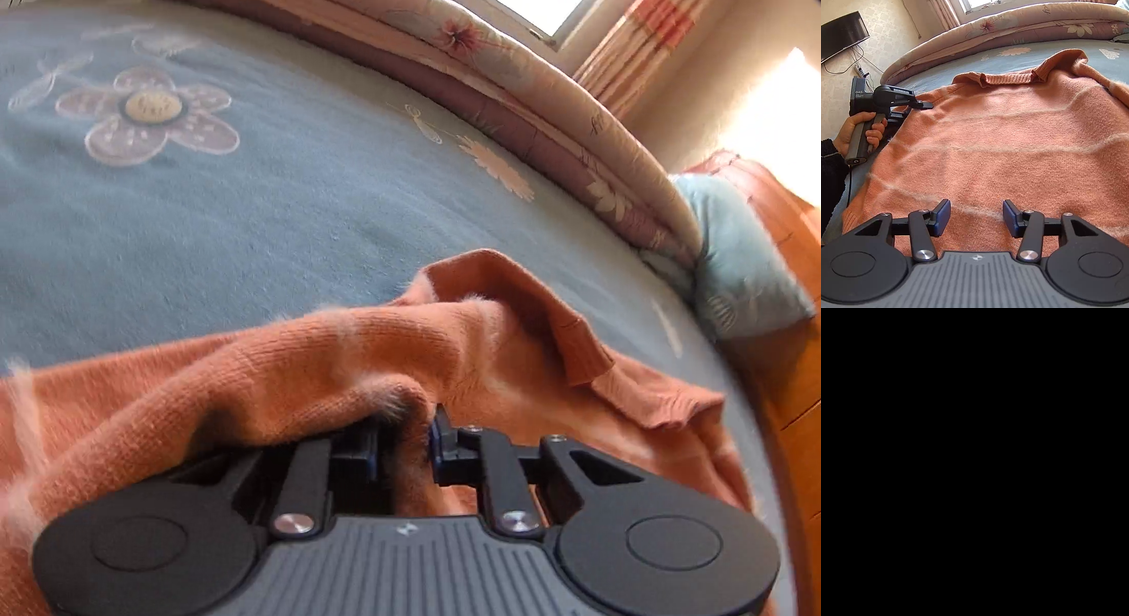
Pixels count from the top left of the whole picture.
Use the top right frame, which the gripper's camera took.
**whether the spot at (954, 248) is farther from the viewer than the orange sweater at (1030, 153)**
no

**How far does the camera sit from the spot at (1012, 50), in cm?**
It's roughly 68.5 cm from the lens.

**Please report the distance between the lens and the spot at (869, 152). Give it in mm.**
Close to 304 mm.

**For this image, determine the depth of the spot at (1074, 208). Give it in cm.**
Its depth is about 13.5 cm.

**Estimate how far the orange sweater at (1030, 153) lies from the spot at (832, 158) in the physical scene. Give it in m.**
The distance is about 0.344 m.

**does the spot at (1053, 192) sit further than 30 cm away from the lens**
no

